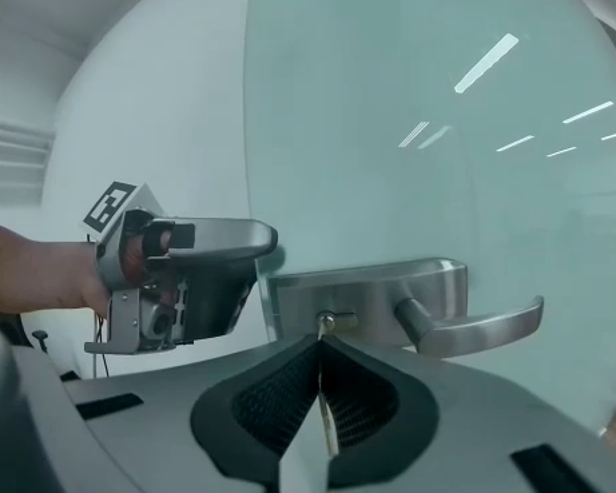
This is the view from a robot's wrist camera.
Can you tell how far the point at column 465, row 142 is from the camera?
about 0.145 meters

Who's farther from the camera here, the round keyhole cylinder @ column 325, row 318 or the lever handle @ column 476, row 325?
the round keyhole cylinder

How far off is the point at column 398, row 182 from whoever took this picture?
about 0.159 meters

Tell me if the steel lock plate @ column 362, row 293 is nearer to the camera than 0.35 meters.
yep

